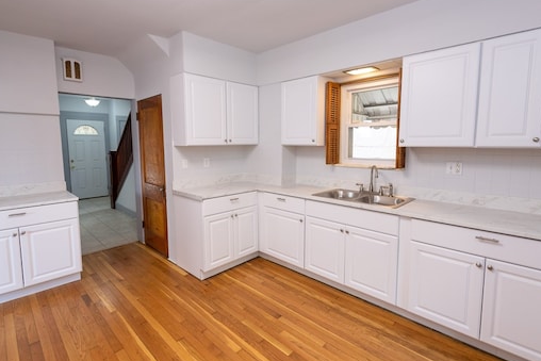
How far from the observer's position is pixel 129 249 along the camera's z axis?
362 centimetres

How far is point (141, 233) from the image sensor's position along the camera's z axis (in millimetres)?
3870

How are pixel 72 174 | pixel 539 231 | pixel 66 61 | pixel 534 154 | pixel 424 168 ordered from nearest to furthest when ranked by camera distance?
pixel 539 231, pixel 534 154, pixel 424 168, pixel 66 61, pixel 72 174

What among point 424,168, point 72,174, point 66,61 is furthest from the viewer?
point 72,174

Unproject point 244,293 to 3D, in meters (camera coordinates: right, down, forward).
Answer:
(-0.25, 1.05, 2.63)

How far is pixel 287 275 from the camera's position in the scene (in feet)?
9.72

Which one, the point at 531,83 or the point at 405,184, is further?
the point at 405,184

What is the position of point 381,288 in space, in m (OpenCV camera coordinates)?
(0.90, 0.87, 2.32)

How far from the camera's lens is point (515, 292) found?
5.68 ft

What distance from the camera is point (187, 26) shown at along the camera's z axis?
2.55m

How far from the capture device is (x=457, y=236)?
1896mm

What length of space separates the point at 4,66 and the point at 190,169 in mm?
2009

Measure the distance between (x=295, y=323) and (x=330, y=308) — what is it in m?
0.37

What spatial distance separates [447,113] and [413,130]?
262 millimetres

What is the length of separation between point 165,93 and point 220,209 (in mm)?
1424

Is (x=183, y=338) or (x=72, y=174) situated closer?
(x=183, y=338)

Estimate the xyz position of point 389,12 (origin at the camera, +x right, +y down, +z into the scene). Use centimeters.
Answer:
(100, -143, 232)

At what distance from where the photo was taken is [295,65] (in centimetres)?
304

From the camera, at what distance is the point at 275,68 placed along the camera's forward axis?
323 cm

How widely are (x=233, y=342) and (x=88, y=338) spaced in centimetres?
105

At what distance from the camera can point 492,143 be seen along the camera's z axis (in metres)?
1.96

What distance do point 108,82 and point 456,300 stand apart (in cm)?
410

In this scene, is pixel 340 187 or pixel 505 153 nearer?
pixel 505 153
